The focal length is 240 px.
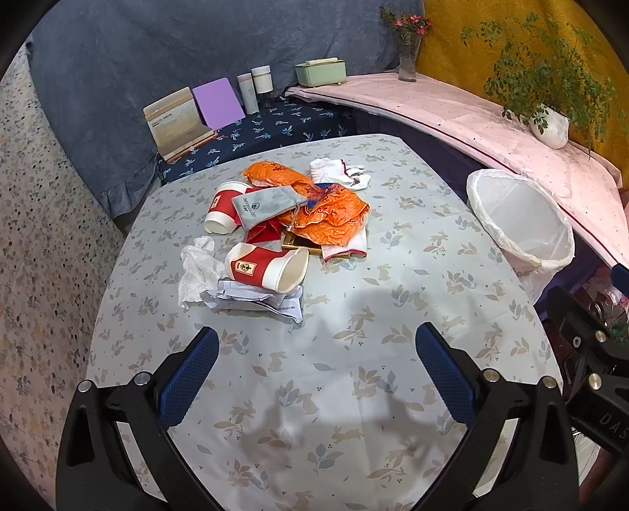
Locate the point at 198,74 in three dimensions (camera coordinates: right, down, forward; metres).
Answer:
(-0.479, -0.739, 0.696)

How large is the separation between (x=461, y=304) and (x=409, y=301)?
0.218 feet

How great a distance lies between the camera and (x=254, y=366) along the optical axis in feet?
0.769

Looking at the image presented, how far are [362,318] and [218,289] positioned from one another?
16.2cm

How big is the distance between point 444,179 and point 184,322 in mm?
831

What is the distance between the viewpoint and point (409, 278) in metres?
0.281

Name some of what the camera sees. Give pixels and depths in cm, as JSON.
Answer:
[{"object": "grey pouch", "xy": [263, 204], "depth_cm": 33.3}, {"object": "white fabric", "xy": [338, 173], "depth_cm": 40.1}, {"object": "tissue", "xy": [197, 267], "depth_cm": 28.8}]

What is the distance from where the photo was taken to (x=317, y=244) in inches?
11.63

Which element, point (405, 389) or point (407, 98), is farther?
point (407, 98)

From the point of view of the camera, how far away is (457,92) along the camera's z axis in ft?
2.633

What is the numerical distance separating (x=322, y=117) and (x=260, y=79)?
371 millimetres

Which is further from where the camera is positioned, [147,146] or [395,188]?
[147,146]

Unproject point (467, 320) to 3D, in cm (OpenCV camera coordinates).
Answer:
(17.6, 7.6, 23.2)

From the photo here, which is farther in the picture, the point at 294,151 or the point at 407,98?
the point at 407,98

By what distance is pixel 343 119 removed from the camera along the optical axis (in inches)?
32.41

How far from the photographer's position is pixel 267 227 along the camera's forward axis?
13.45 inches

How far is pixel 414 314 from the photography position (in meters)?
0.251

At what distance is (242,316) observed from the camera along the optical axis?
0.276 m
